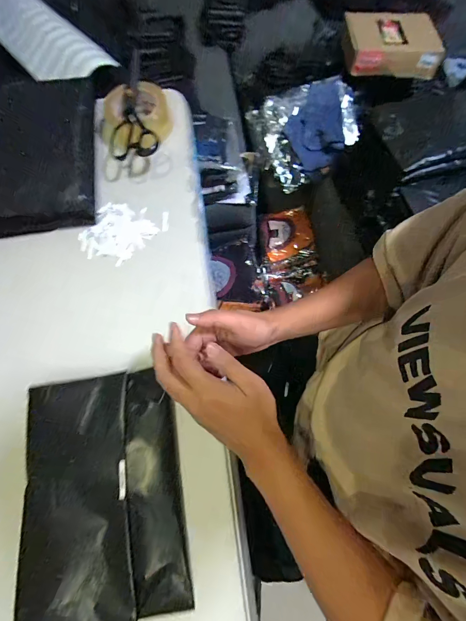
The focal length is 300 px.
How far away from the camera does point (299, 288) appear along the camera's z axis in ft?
3.360

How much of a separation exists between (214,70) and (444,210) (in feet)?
3.258

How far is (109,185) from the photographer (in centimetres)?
55.4

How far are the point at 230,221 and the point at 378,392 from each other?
78.3 cm

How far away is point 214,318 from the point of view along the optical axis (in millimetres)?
336

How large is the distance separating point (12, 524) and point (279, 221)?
3.289 feet

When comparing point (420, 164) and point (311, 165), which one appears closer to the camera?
point (420, 164)

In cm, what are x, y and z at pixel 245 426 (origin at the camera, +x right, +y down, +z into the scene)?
(1.6, 12.2, 33.1)

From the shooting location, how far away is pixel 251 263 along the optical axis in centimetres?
107.1

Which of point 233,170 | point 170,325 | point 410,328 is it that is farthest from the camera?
point 233,170

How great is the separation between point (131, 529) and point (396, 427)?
1.088 ft

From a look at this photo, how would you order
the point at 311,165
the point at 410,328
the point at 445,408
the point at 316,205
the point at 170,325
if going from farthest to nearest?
the point at 316,205 → the point at 311,165 → the point at 170,325 → the point at 410,328 → the point at 445,408

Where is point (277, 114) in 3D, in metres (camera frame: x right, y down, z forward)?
(0.147, -0.627, 0.898)

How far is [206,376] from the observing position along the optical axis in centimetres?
33.3

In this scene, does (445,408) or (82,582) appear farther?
(82,582)

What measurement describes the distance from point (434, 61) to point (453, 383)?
42.84 inches

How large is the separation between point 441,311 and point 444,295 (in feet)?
0.051

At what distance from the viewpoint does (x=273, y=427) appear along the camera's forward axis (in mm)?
338

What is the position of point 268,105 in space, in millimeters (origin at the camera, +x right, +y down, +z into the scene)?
(118, -659, 899)

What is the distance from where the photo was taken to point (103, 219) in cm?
53.2

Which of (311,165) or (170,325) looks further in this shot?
(311,165)

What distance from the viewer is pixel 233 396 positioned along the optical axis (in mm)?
326

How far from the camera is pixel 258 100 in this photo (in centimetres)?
131.4
